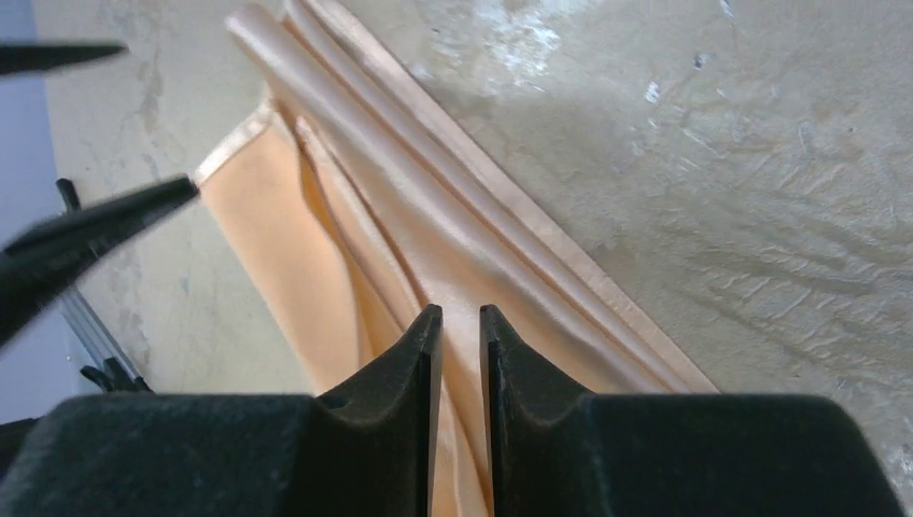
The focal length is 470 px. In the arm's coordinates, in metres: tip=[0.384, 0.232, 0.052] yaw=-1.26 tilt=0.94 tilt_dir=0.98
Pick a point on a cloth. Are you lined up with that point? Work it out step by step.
Cloth: at (378, 223)
Spot straight below the gripper: (504, 297)
Gap right in the image ≈ -0.071 m
Gap up in the image ≈ 0.022 m
Image right, in the arm's axes = (cos(yaw), sin(yaw)) = (cos(-1.26), sin(-1.26)) = (0.306, -0.952)
Image up, in the arm's axes = (-sin(yaw), cos(yaw)) = (0.952, 0.306)
Move = gap right × image right + gap up × image up = -0.071 × (0.306, -0.952) + 0.022 × (0.952, 0.306) = (-0.001, 0.074) m
Target = tip + move = (0.384, 0.232) + (-0.001, 0.074) = (0.383, 0.306) m
Length of the move = √((-0.001)² + 0.074²) = 0.074 m
Lined up (within 0.02 m)? 0.074 ≥ 0.02, so no
